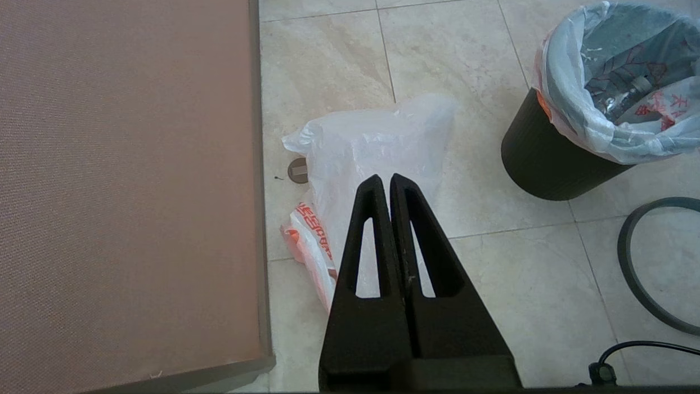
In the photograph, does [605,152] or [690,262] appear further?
[690,262]

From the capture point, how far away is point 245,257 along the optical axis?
0.575m

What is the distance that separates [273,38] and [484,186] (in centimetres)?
62.1

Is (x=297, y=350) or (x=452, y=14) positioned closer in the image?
(x=297, y=350)

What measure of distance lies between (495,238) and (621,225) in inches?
9.74

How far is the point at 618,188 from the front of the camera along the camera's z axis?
0.731 m

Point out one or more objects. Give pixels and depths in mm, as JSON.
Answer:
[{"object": "bin", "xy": [548, 170], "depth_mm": 636}]

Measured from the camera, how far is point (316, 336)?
2.105 feet

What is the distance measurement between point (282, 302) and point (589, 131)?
54.4 centimetres

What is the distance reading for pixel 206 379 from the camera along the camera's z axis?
0.405 metres

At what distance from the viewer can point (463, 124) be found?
31.87 inches

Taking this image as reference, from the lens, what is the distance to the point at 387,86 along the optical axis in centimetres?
85.5

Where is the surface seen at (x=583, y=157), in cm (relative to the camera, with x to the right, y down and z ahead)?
(35.1, -5.9, 54.9)

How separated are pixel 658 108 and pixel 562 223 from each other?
26.4cm

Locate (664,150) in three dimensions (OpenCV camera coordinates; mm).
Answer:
(395, -59, 455)

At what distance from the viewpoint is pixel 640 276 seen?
2.190ft

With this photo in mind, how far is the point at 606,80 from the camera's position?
0.640 meters

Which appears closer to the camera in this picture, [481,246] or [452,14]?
[481,246]
